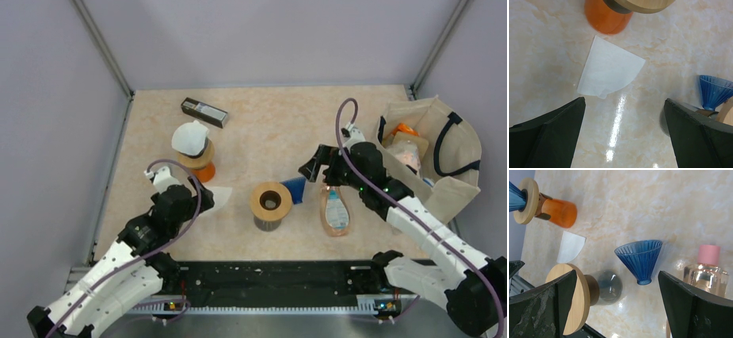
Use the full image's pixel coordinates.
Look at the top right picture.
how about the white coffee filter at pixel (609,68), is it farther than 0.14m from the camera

yes

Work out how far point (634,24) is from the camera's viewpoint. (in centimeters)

29.7

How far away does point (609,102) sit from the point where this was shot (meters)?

0.274

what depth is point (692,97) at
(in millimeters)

362

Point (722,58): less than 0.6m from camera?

yes

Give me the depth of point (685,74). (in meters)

0.352

